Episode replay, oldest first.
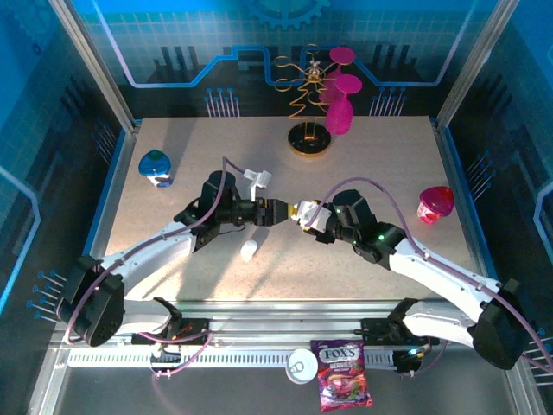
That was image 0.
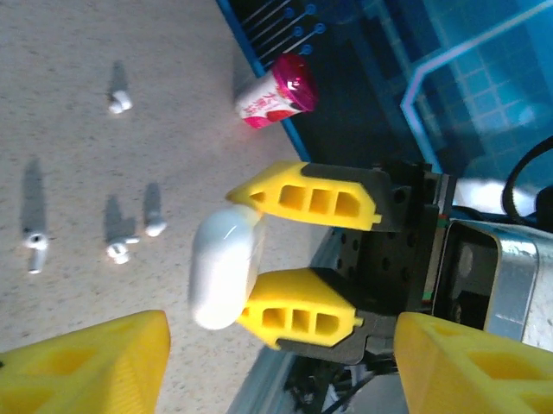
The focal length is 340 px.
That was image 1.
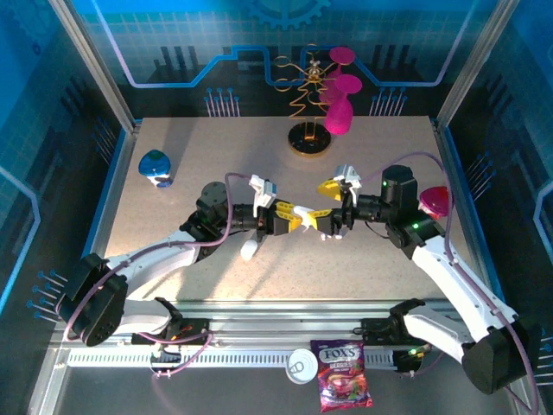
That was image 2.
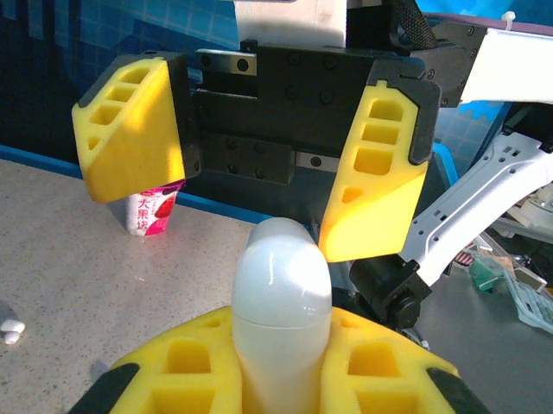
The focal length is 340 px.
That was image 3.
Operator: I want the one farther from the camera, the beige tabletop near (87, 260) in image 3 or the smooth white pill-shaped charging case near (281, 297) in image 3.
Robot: The beige tabletop sits farther back.
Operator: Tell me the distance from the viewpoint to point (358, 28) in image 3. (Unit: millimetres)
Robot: Around 217 mm.
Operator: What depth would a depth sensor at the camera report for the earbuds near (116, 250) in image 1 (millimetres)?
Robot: I'd estimate 281 mm.
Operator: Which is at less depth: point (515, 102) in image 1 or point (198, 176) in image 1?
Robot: Point (198, 176) in image 1, by the look of it.
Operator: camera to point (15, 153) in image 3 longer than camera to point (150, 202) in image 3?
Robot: yes
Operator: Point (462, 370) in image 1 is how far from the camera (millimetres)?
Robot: It's roughly 64 mm from the lens.
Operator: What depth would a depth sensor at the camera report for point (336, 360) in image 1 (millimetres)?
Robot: Approximately 153 mm.
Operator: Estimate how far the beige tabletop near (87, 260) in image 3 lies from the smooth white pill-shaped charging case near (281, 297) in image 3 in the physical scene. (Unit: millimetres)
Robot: Close to 476 mm.
